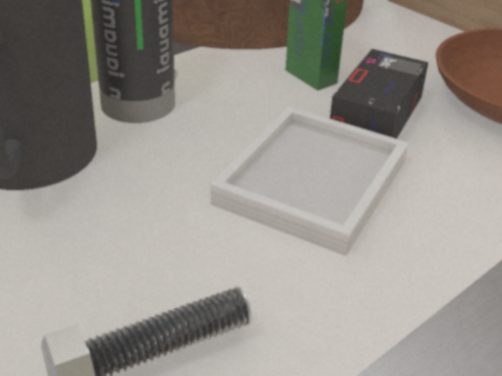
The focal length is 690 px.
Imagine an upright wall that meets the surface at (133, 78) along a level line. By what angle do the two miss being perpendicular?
90°

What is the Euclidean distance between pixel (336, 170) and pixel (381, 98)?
5.3 centimetres

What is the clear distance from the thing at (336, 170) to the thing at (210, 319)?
5.6 centimetres

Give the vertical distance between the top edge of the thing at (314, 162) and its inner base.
0.8 centimetres

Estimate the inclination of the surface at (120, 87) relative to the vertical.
0°

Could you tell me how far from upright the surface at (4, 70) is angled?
0°

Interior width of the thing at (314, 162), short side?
6.3 centimetres

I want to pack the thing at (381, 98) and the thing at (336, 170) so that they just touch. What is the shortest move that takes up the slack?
0.3 centimetres

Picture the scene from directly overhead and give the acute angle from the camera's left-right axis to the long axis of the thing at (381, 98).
63°

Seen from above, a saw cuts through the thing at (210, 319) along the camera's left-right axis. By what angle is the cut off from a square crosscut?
61°

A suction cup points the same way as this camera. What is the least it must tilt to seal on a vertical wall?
38°

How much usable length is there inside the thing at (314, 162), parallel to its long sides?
7.7 centimetres

